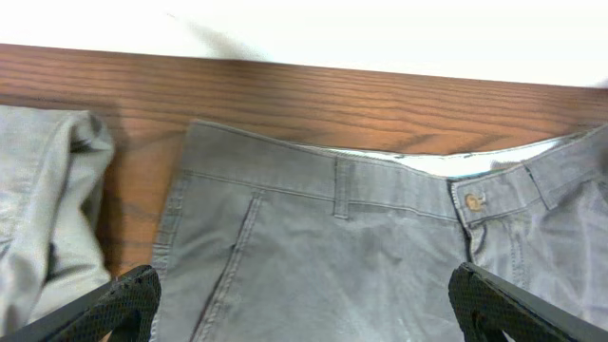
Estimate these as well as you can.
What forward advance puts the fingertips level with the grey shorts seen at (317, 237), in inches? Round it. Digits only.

5

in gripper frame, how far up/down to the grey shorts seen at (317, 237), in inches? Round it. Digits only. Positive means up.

-3

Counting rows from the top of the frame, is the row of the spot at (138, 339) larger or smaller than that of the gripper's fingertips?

larger

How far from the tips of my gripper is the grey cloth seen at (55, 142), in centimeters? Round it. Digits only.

16

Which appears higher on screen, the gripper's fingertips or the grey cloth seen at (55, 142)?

the grey cloth seen at (55, 142)

